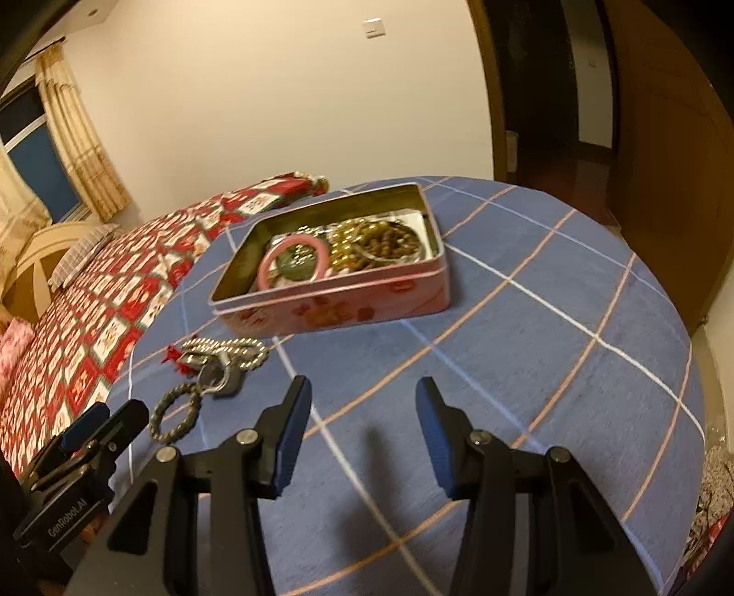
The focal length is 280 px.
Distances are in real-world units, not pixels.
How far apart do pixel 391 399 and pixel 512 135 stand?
2.09 metres

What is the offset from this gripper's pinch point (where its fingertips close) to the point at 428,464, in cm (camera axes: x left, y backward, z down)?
(-3.7, -0.6, 4.7)

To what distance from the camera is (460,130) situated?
1.04m

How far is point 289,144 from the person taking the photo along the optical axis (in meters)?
1.33

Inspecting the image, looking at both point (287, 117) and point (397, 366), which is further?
point (287, 117)

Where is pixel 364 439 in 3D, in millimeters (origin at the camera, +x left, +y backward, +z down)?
(-3, -156, 76)

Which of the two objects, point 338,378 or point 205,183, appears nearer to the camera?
point 338,378

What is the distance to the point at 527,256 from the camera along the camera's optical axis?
21.8cm

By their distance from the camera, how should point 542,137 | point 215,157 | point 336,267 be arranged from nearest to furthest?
point 336,267 < point 215,157 < point 542,137

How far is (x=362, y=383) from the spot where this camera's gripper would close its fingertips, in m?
0.06

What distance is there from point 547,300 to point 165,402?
1.120 ft

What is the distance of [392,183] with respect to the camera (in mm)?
380

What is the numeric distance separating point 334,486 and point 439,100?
138.6cm

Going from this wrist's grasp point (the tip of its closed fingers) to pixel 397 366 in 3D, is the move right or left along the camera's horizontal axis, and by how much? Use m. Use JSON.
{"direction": "right", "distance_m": 0.024}

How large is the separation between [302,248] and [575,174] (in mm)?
2463

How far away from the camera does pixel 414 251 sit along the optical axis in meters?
0.26

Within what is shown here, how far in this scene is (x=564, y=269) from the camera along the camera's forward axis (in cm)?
19.4

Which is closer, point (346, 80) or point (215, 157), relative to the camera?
point (346, 80)

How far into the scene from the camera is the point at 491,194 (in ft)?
0.97

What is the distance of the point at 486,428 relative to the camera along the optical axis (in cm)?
13.8

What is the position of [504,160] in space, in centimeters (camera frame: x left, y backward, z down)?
(-70.1, -107.7, -73.4)

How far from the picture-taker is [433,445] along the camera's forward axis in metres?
0.09

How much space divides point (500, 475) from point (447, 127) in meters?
1.39

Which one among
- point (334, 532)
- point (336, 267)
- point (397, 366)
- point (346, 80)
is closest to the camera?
point (334, 532)

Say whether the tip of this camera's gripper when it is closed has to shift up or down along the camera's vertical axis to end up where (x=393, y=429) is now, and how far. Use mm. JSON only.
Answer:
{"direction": "down", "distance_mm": 33}

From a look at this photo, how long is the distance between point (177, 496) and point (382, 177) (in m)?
1.53

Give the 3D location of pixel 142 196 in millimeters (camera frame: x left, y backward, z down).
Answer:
(1765, -1644, -953)
